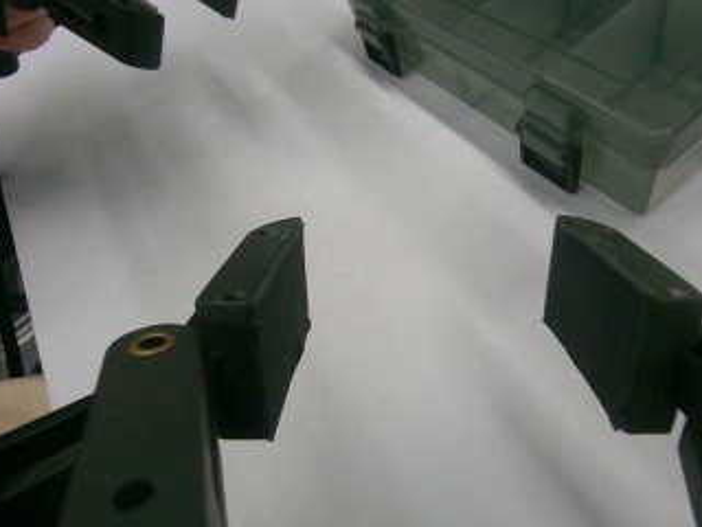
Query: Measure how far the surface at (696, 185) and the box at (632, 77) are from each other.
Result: 5.5 centimeters.
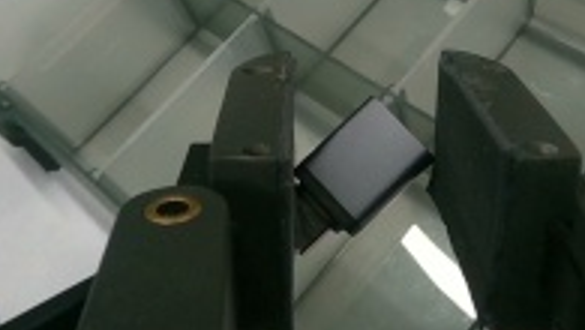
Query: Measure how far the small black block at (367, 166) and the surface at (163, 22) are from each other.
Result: 15.1 centimeters.
